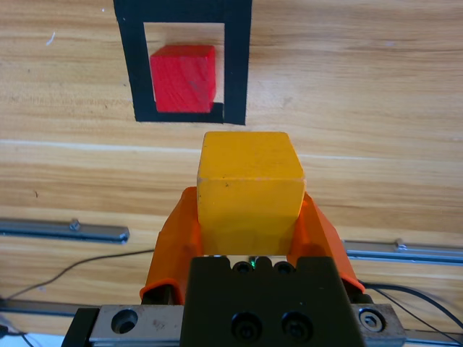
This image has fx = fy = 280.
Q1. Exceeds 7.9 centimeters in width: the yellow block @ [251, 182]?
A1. No

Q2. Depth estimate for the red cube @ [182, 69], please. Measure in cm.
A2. 19.1

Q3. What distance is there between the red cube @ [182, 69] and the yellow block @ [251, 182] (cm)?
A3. 12.3

